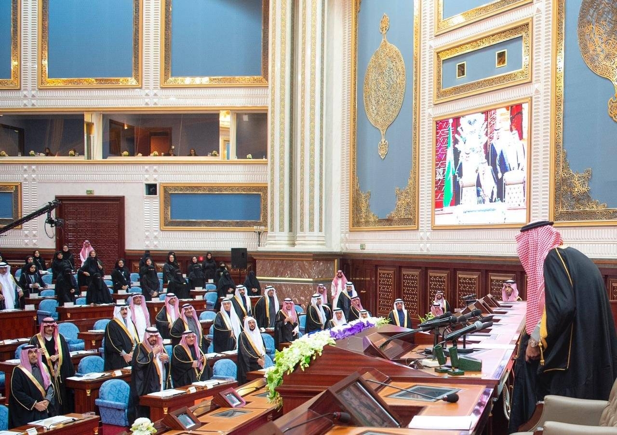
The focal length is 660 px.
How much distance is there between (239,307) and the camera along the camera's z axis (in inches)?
509

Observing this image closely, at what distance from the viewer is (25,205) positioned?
1998 cm

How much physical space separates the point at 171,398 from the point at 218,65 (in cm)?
1435

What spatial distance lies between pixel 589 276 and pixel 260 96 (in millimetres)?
15983

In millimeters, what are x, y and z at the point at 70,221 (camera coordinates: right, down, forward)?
(-7251, 132, 20031)

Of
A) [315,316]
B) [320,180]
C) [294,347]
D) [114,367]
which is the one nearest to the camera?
[294,347]

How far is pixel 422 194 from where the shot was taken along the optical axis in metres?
14.7

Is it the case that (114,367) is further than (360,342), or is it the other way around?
(114,367)

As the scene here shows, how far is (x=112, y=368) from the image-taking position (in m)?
9.45

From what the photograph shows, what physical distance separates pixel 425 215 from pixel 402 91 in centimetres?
301

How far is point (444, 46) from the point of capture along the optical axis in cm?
1410

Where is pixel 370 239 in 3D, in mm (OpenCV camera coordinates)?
(1536, 550, 16328)

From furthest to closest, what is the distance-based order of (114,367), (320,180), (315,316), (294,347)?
(320,180), (315,316), (114,367), (294,347)

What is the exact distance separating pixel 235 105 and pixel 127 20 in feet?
13.6

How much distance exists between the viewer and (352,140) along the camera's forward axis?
666 inches

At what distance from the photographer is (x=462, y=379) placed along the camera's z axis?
3.76 metres

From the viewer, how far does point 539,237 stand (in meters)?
4.78

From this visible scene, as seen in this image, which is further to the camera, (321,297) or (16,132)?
(16,132)

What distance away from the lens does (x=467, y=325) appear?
213 inches

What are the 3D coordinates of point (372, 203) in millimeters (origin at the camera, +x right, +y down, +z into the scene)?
(1582, -358, 16312)

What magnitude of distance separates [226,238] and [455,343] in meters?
15.7

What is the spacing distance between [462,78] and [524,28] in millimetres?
1770
